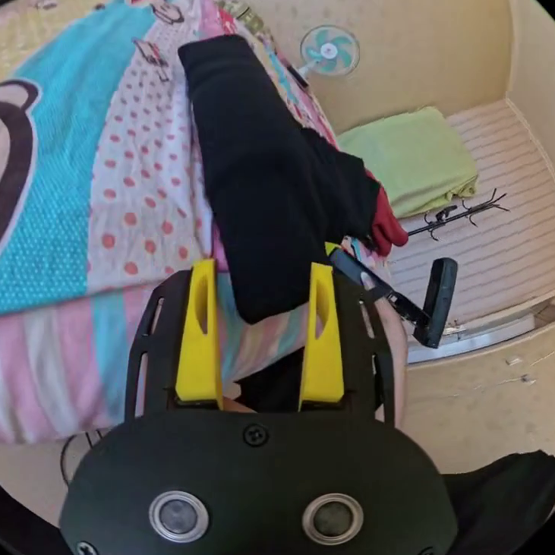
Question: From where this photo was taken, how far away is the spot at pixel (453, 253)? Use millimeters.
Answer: Approximately 2100 millimeters.

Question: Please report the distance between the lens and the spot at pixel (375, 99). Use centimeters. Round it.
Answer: The camera is 177 centimeters from the spot at pixel (375, 99).

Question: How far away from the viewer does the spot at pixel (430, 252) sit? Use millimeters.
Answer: The depth is 2273 millimeters.

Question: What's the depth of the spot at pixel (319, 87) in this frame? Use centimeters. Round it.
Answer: 160 centimeters or so.

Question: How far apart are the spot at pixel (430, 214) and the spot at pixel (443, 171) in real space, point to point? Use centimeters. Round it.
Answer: Approximately 54 centimeters.

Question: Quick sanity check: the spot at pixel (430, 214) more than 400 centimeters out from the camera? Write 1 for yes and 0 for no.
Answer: 0

